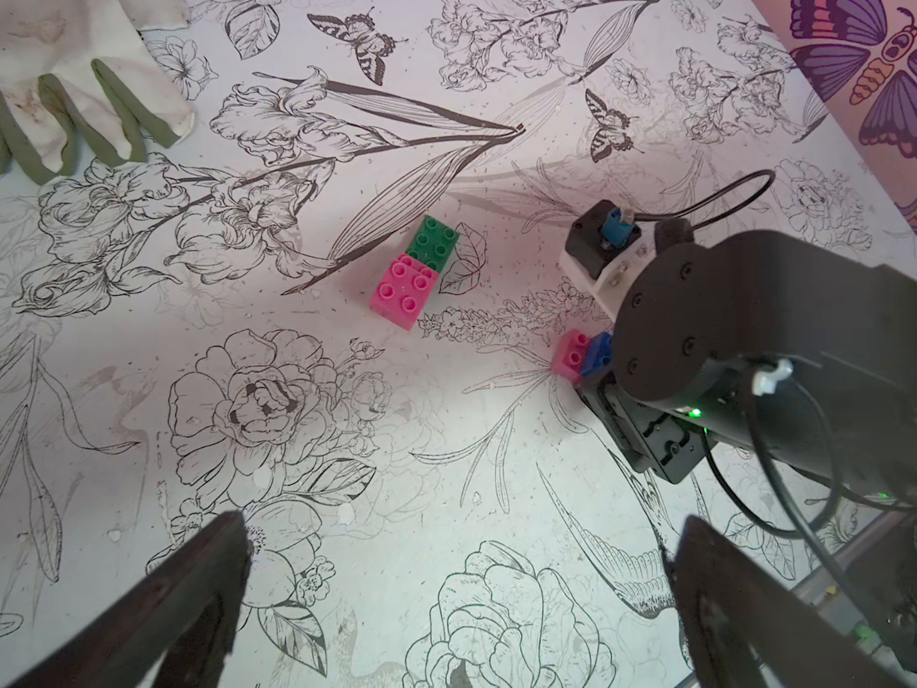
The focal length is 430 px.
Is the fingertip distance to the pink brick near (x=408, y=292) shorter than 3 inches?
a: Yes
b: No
b
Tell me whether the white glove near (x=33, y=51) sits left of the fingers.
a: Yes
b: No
a
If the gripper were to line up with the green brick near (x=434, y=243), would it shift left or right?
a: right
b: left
b
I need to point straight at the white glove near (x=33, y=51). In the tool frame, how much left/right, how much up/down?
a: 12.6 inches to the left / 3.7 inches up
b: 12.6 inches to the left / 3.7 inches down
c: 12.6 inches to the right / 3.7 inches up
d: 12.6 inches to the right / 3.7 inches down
a
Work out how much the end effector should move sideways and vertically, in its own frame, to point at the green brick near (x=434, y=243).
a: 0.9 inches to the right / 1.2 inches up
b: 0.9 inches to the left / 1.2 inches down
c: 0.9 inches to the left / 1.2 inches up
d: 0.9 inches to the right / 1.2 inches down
b
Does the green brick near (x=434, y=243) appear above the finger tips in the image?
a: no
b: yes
b
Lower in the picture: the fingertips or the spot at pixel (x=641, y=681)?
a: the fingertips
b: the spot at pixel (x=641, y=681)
b
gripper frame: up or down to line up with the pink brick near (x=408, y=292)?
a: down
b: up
a
